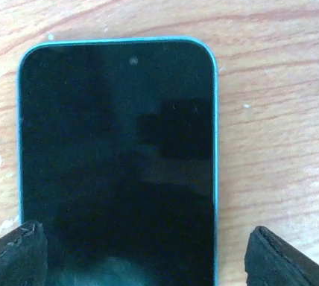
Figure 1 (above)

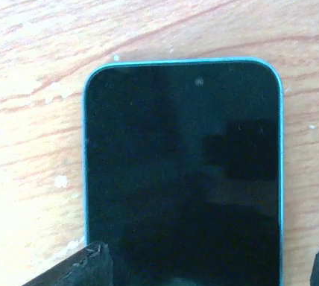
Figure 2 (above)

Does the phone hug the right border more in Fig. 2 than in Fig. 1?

yes

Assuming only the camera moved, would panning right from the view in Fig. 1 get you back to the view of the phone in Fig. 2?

no

